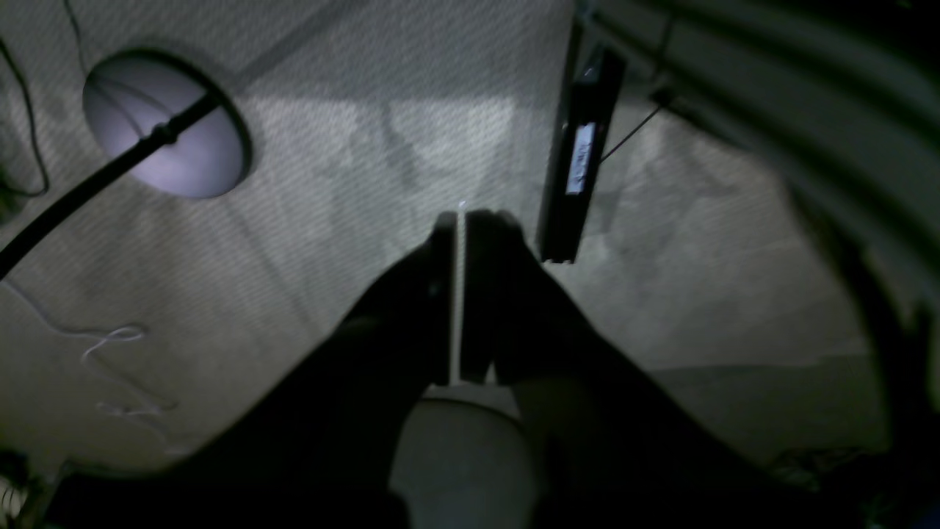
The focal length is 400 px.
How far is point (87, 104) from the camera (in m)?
0.58
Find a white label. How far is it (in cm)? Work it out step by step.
Location: (585, 131)
Edge pixels: (574, 194), (586, 124)
Apparent size = √((586 − 574)² + (194 − 124)²) = 71 px
Real size ≈ 10.5 cm
Depth = focal length × real size ÷ apparent size = 400 × 10.5 ÷ 71 = 59.2 cm
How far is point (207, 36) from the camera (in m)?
0.54
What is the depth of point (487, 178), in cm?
65.7
